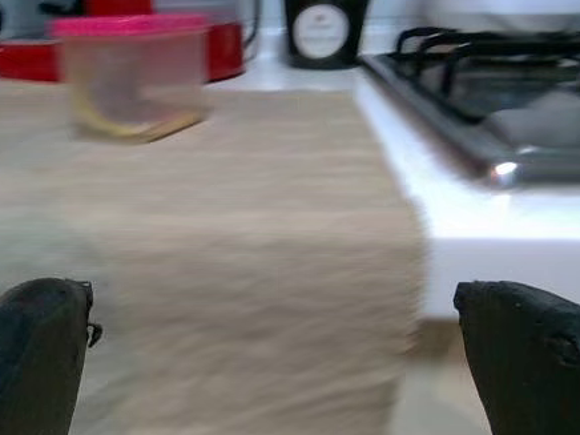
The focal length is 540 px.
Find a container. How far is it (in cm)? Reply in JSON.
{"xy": [133, 68], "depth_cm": 28.6}
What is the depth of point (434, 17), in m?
0.517
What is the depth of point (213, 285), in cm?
19.1
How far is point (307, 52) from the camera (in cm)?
59.2
